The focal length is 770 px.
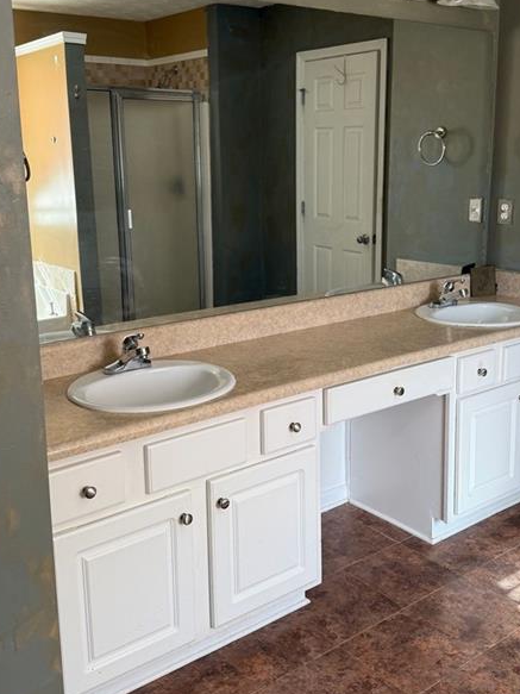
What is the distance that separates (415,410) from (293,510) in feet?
2.44

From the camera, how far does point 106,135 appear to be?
2.35 meters

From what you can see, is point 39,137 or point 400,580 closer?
point 39,137

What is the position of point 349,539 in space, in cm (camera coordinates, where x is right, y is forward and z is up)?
(34, 296, -74)

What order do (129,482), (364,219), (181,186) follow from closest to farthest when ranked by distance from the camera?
(129,482), (181,186), (364,219)

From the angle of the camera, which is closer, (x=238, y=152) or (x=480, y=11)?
(x=238, y=152)

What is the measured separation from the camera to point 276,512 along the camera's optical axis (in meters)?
2.29

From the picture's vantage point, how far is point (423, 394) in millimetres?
2628

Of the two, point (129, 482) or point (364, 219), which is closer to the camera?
point (129, 482)

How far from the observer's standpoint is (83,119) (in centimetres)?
230

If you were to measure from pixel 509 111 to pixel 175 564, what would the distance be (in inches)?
97.2

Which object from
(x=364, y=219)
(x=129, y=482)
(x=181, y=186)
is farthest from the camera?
(x=364, y=219)

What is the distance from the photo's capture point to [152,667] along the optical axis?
2.21m

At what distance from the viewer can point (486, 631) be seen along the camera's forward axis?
7.92 feet

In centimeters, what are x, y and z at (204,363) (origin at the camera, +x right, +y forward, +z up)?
(-17, 239, -5)

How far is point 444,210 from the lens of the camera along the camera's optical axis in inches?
132

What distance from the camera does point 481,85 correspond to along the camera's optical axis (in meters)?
3.35

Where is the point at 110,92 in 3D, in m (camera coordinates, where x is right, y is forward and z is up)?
(-0.46, 2.34, 0.78)

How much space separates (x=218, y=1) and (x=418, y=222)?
1.28 meters

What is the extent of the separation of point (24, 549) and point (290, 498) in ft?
2.90

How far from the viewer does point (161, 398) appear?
91.6 inches

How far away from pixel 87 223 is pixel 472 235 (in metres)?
1.90

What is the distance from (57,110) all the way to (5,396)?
41.0 inches
